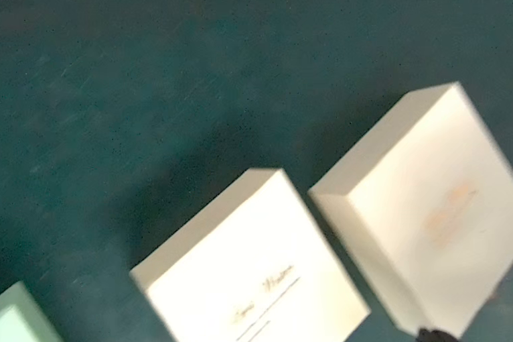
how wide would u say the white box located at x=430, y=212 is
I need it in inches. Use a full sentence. The white box located at x=430, y=212 has a width of 3.9 inches.
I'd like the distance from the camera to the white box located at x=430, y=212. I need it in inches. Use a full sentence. Judging by eye, the white box located at x=430, y=212 is 9.1 inches from the camera.
